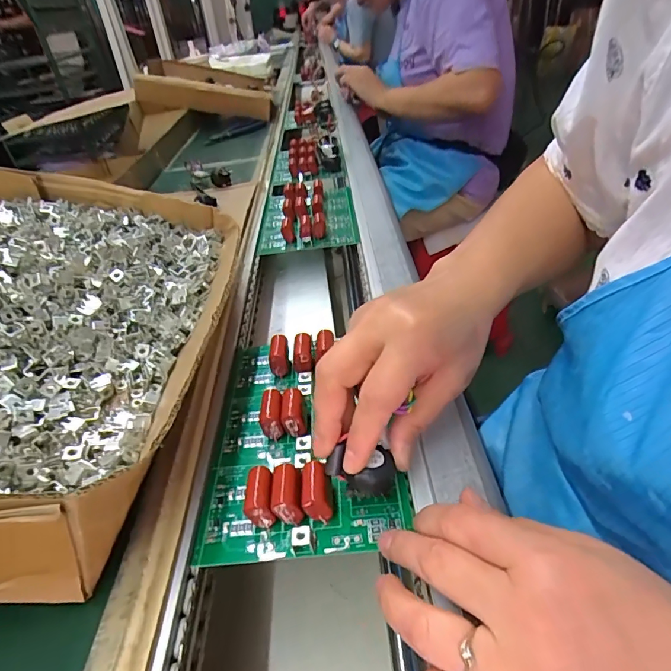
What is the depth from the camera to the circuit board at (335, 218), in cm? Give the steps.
Edges: (259, 230), (356, 219)
Real size across the line of sight ≈ 13.1 cm
Size in pixels = √((356 - 259)² + (230 - 219)²) = 98 px
Focal length ≈ 440 px
Distance from the camera = focal length · real size / size in pixels = 440 · 13.1 / 98 = 58.8 cm
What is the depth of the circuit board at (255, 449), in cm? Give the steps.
Edges: (200, 508), (413, 508)
Real size across the line of sight ≈ 14.4 cm
Size in pixels = 413 - 200 = 213 px
Distance from the camera = focal length · real size / size in pixels = 440 · 14.4 / 213 = 29.7 cm
